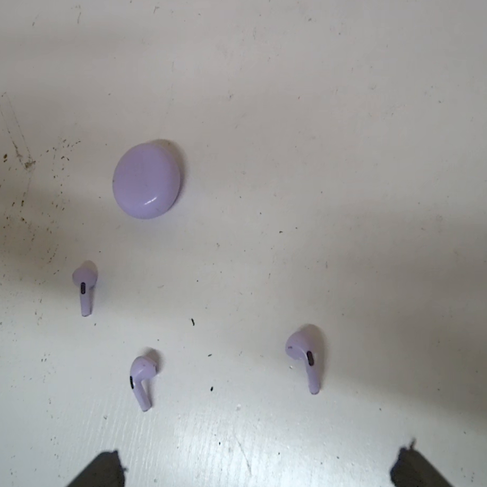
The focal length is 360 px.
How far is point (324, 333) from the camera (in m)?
0.206
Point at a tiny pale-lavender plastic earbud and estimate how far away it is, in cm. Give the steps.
Pixel: (299, 345)
Edges: (291, 335), (320, 383)
Span in the image = √((320 - 291)² + (383 - 335)²) = 56 px
Real span ≈ 2.9 cm
Depth = focal length × real span / span in the image = 360 × 2.9 / 56 = 18.6 cm
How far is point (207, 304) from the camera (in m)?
0.233
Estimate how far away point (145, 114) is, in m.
0.273
